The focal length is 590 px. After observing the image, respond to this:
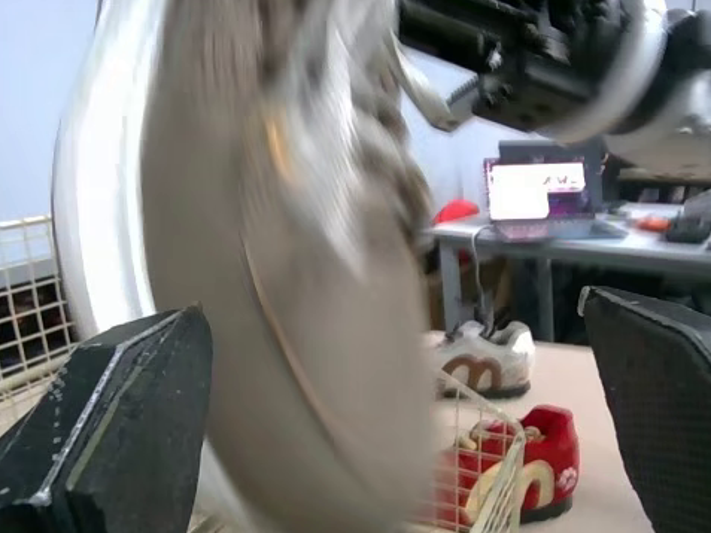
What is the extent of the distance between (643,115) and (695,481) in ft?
0.63

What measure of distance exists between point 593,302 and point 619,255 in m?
1.00

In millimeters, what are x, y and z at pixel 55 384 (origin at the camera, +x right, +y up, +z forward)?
(-34, -14, 66)

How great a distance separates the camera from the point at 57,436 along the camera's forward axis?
59mm

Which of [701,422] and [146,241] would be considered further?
[146,241]

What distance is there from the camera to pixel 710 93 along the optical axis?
224 mm

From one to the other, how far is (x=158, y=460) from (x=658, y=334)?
67 mm

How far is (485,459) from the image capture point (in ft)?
1.26

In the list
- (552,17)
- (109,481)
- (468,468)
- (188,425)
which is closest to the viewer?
(109,481)

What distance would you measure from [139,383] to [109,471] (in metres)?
0.01

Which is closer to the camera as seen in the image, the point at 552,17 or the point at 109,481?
the point at 109,481

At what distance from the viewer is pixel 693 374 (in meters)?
0.07

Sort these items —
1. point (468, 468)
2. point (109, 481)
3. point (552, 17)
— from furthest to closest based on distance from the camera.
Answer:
1. point (468, 468)
2. point (552, 17)
3. point (109, 481)

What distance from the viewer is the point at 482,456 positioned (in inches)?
15.06

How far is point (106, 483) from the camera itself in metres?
0.06

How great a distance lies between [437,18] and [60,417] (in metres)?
0.17

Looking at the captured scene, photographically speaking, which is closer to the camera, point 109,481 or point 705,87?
point 109,481

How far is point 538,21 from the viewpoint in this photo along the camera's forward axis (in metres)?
0.20

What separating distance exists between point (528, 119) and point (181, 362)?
0.18 metres

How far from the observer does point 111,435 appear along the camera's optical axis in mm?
61

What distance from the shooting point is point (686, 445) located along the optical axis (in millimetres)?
73

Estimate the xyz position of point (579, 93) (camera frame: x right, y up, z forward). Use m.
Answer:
(0.080, 0.062, 0.213)

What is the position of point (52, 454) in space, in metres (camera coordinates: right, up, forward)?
(-0.030, -0.019, 0.057)
